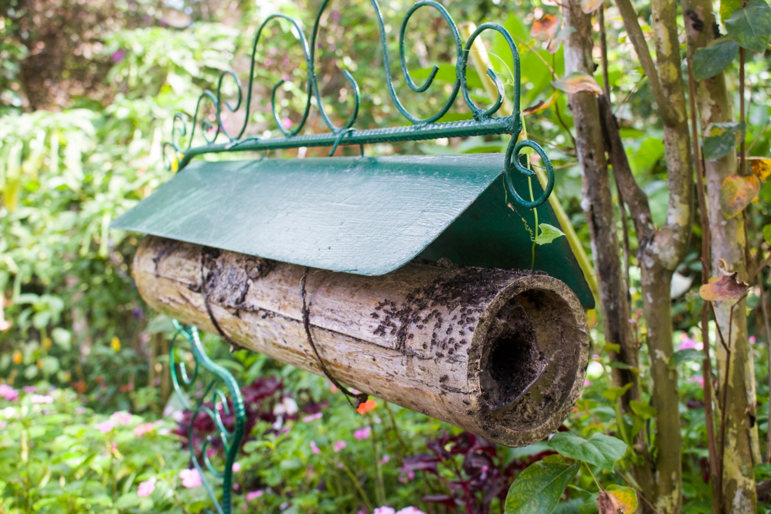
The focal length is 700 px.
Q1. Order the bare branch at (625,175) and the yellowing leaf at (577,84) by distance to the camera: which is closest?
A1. The yellowing leaf.

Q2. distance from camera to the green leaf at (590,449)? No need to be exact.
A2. 61cm.

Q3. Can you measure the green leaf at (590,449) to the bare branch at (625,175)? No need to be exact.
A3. 31cm.

